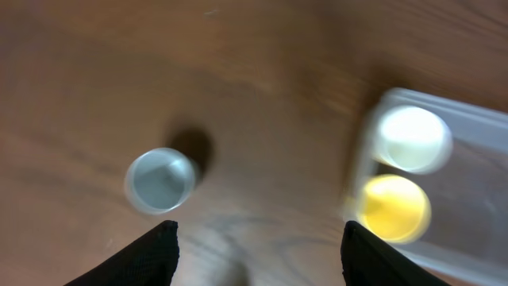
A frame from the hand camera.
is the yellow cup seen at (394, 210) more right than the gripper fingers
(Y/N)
Y

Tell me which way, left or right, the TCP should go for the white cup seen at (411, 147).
right

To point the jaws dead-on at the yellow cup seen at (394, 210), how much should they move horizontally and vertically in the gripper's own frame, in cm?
right 16.5 cm; down 14.0 cm

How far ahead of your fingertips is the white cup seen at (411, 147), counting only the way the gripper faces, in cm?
21.6 cm

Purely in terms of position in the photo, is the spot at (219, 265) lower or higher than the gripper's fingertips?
lower

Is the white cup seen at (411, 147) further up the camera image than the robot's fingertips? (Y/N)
Y

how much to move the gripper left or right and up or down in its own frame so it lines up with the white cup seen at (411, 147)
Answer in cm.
right 18.7 cm; down 7.0 cm

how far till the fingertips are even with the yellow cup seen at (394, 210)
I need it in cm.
18.0 cm

